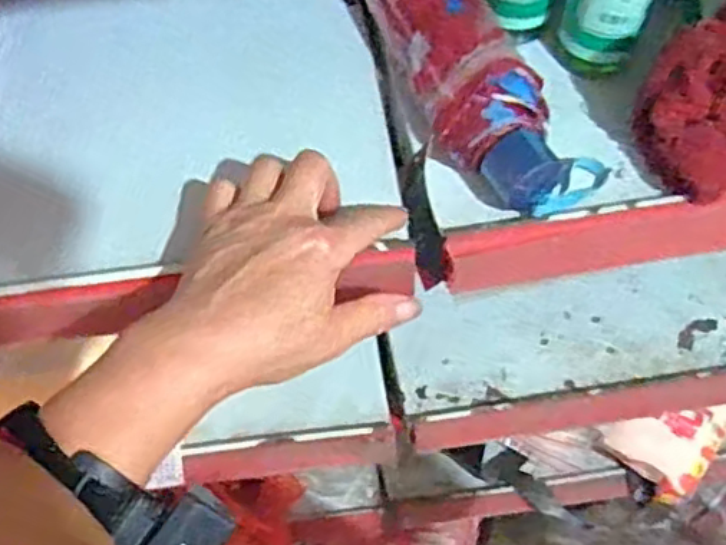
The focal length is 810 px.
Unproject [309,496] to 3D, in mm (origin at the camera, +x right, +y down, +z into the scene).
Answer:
(-64, 266, 930)

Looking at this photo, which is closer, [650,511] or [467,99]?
[467,99]

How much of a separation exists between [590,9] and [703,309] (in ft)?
1.263

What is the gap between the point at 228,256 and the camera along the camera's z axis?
393 mm

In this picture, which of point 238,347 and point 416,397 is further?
point 416,397

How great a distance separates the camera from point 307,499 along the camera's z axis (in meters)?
0.930

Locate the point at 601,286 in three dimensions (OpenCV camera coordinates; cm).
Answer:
(22.9, 1.7, 80.0)

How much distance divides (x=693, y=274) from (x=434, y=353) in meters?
0.273

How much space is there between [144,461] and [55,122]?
262 mm

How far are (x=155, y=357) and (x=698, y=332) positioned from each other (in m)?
0.573

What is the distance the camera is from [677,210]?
470 millimetres

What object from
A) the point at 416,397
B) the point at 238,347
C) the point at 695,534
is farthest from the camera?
the point at 695,534

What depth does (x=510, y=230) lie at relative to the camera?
1.531ft

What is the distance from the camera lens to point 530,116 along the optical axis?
471mm

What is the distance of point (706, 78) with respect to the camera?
454 millimetres

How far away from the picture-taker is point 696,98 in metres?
0.459

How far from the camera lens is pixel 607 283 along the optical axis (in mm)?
803

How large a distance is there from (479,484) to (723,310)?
32.4cm

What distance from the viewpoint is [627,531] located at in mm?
1023

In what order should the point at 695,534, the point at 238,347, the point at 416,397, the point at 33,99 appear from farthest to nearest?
the point at 695,534 > the point at 416,397 > the point at 33,99 > the point at 238,347

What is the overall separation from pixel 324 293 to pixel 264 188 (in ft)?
0.238

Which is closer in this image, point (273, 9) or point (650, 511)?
point (273, 9)

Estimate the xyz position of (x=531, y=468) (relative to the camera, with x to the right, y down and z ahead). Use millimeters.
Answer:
(198, 234, 952)
